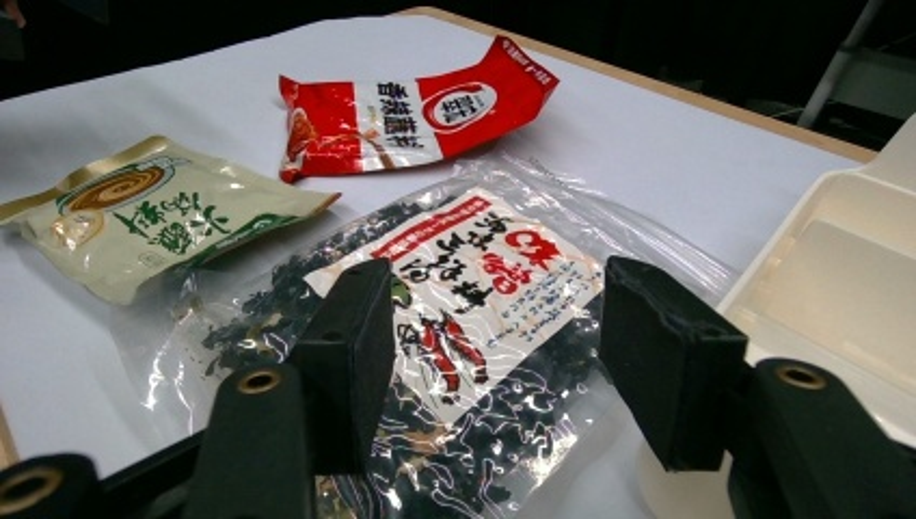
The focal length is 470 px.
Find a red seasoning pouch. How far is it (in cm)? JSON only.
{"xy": [418, 107], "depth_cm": 40.2}
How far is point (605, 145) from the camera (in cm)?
36.8
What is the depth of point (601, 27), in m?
1.489
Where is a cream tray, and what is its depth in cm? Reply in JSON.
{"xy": [854, 269], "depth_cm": 20.0}
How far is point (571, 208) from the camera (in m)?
0.290
